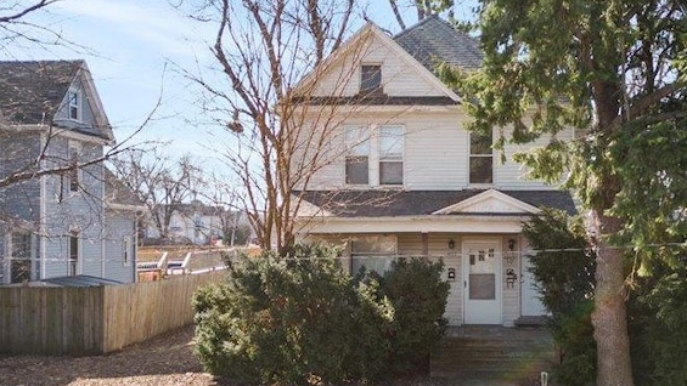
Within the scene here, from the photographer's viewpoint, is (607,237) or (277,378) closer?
(607,237)

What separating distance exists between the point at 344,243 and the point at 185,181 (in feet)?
53.2

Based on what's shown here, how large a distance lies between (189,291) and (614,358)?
16.0 m

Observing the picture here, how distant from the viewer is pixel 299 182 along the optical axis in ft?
57.9

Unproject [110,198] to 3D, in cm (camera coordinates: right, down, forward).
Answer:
(-652, 18, 2211)

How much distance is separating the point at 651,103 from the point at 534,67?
2187 mm

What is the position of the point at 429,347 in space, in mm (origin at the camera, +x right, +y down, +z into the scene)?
(1563, 2803, 13430)

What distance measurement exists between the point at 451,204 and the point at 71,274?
13.5 meters

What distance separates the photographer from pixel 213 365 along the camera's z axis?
44.9ft

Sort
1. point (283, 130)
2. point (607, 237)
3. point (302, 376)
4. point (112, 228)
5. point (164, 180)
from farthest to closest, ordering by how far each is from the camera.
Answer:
point (164, 180) → point (112, 228) → point (283, 130) → point (302, 376) → point (607, 237)

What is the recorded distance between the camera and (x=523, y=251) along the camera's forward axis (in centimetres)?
1711

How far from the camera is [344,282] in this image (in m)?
13.0

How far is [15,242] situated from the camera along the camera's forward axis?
22854 mm

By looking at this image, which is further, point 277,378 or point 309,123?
point 309,123

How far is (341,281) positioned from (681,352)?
18.6ft

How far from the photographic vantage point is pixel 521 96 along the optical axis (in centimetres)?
1157

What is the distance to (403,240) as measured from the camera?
17792 millimetres

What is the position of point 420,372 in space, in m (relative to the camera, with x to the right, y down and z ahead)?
(1.45, 3.39, 14.02)

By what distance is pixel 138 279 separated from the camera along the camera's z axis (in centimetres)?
3019

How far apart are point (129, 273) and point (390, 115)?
14327 mm

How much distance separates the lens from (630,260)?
37.8ft

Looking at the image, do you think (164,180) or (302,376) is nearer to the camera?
(302,376)

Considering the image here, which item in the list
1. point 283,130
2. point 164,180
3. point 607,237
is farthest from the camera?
point 164,180
